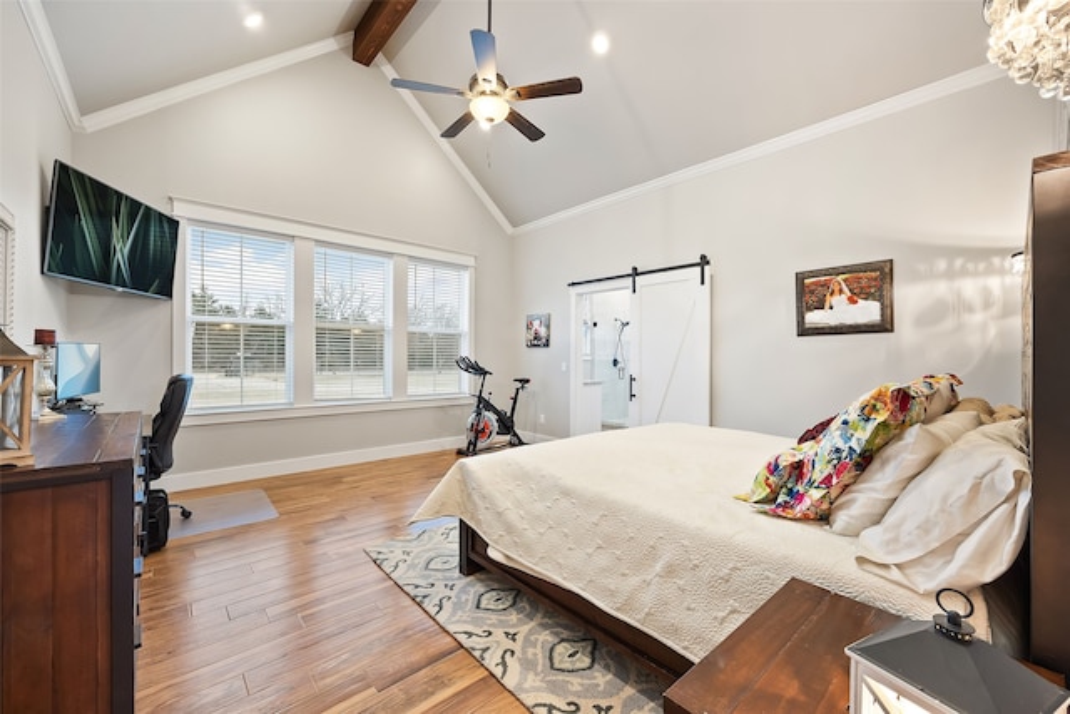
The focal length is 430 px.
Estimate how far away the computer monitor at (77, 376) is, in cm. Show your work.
Edges: (74, 342), (74, 400)
Real size ≈ 37.5 cm
Apparent size = 400 - 342 = 58 px
Depth = focal length · real size / apparent size = 430 · 37.5 / 58 = 278.0 cm
